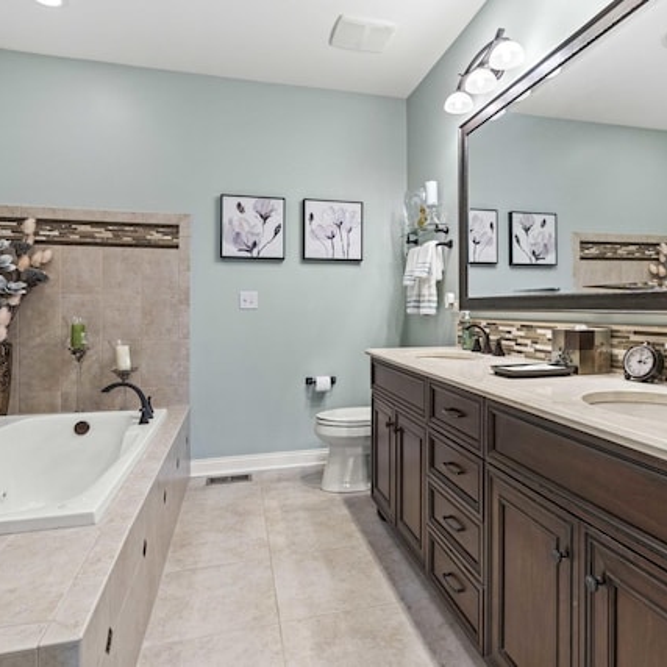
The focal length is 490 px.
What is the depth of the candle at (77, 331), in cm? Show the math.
Opposite edges: (78, 317), (78, 349)
Real span: about 18.1 cm
Span in the image = 349 - 317 = 32 px
Depth = focal length * real span / span in the image = 490 * 18.1 / 32 = 277.2 cm
